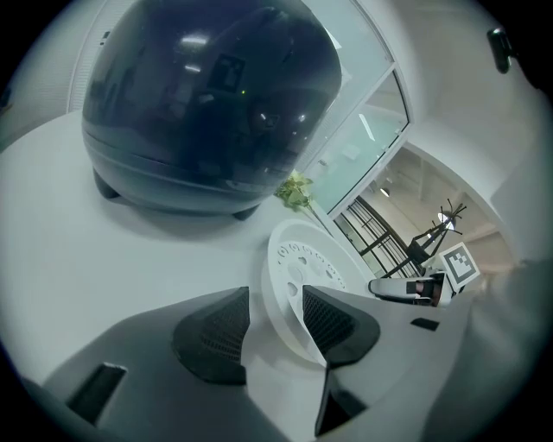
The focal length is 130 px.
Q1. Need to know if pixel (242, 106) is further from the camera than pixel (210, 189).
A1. no

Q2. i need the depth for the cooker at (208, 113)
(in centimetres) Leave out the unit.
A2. 5.5

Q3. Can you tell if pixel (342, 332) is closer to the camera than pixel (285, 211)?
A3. yes

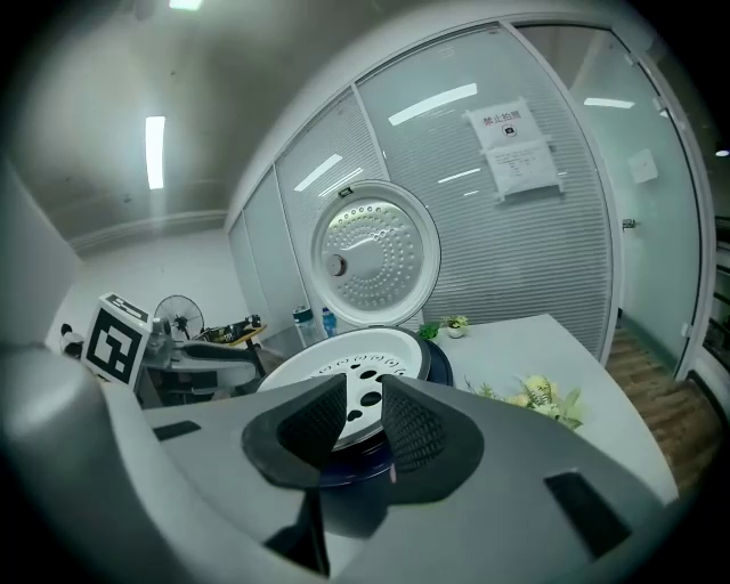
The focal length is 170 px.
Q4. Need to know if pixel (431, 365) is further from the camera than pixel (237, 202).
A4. no

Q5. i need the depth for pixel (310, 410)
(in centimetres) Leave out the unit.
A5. 6.9

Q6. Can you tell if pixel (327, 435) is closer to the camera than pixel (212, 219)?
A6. yes

